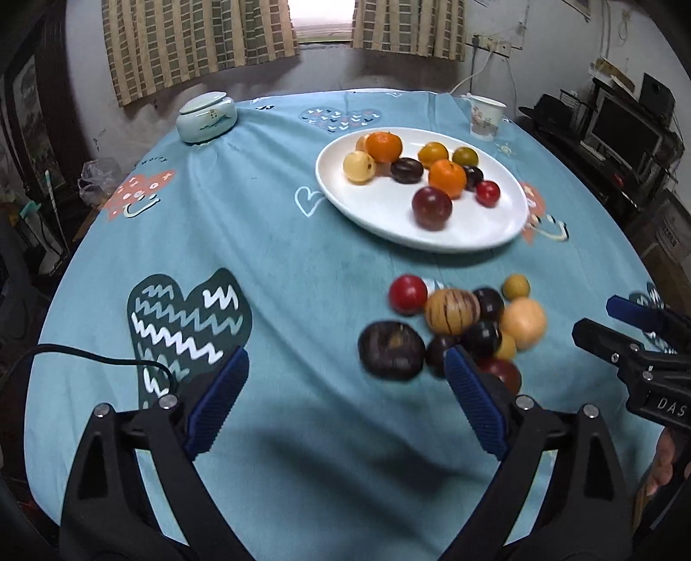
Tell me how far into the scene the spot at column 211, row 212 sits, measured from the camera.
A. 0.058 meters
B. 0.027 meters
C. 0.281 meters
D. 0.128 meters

C

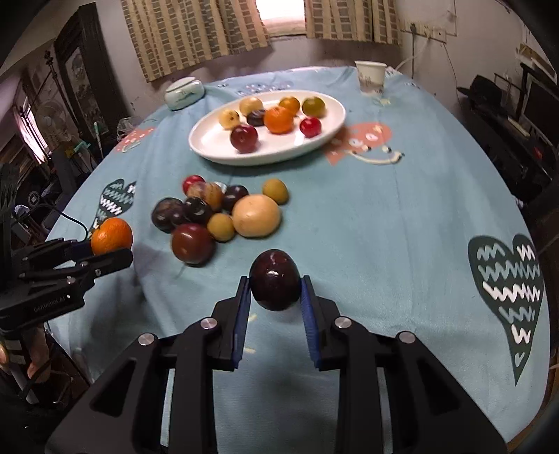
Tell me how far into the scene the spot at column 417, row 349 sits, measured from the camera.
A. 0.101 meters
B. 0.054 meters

B

